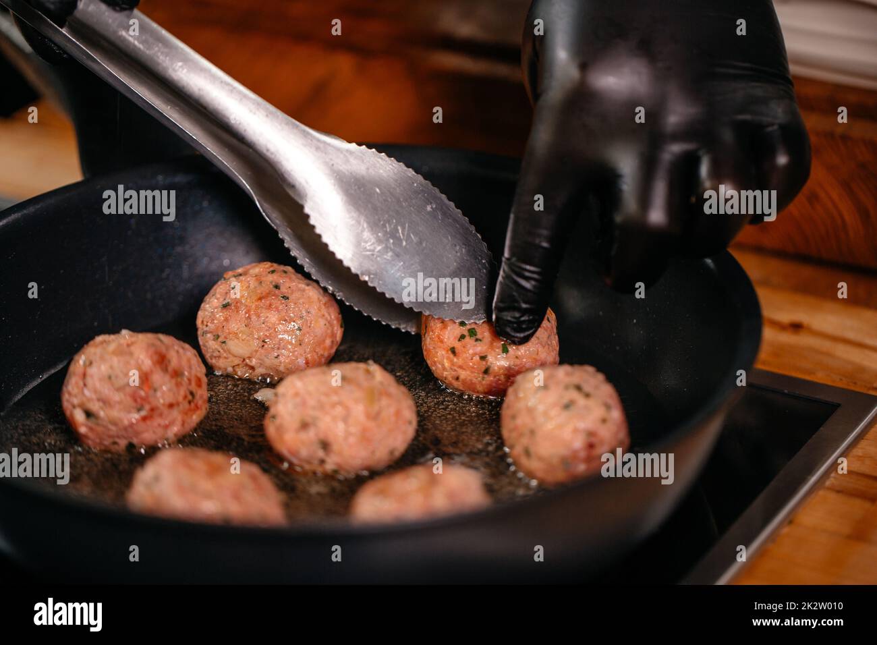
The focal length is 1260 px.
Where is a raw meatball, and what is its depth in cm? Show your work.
Position in the image: (204, 490)
Edges: (134, 479), (281, 500)
Size in the image = sqrt((281 - 134)^2 + (500 - 479)^2) = 148 px
Actual size: about 4.8 cm
Distance = focal length * actual size / size in the image = 1260 * 4.8 / 148 = 40.9 cm
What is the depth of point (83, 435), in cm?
46.4
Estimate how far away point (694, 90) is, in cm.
45.8
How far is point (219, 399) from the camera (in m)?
0.50
